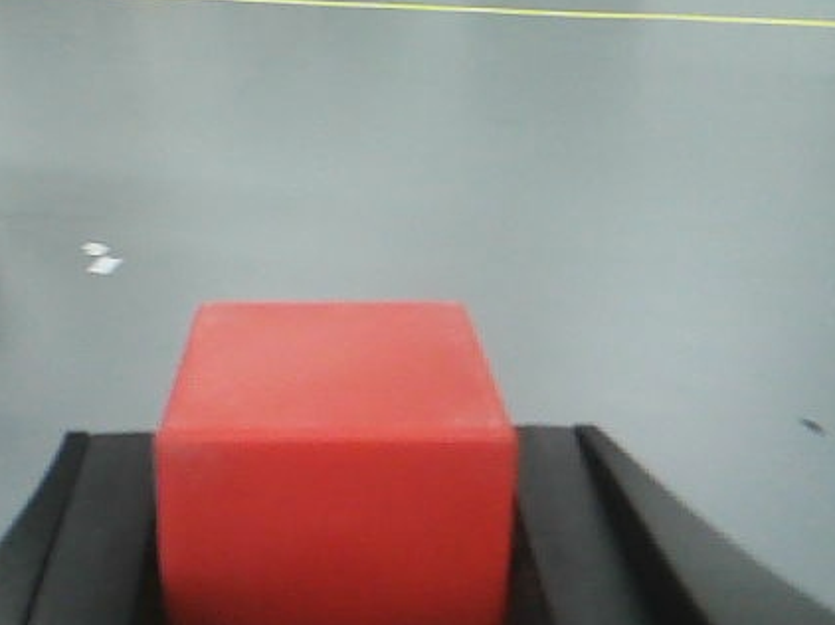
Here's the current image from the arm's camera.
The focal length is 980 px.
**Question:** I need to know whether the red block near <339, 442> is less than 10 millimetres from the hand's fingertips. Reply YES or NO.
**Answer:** NO

